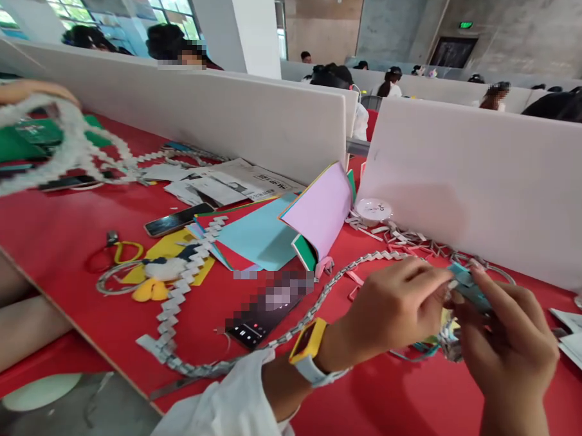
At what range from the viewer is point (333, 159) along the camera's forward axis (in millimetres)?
527

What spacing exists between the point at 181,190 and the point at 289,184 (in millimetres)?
340

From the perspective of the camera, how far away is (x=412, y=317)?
14.0 cm

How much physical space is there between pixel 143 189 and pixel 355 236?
71.6 centimetres

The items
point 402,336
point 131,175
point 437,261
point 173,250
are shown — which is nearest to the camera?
point 402,336

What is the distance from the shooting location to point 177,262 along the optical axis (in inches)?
18.60

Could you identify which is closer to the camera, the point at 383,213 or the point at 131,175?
the point at 383,213

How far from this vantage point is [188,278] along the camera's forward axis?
0.458 metres

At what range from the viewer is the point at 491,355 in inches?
5.05

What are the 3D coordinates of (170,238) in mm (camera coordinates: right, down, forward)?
(-285, 69, 583)

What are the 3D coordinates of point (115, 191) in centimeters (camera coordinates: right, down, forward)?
(-54.4, -11.3, 79.5)

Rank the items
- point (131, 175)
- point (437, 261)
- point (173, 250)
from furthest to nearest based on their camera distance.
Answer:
point (131, 175) > point (173, 250) > point (437, 261)

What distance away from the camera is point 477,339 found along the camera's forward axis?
0.138 metres

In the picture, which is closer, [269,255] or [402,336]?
[402,336]

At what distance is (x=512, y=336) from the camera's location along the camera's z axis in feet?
0.395

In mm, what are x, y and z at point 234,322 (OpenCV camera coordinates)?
(-91, 238, 380)

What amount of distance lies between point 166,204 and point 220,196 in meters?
0.171

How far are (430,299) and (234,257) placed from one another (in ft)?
1.377

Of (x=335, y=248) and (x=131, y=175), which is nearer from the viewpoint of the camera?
(x=335, y=248)

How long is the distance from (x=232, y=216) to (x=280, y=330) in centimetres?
37.5

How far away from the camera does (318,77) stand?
84.7 centimetres

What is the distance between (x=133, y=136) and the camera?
116.7cm

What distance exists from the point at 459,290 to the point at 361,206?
35.8 cm
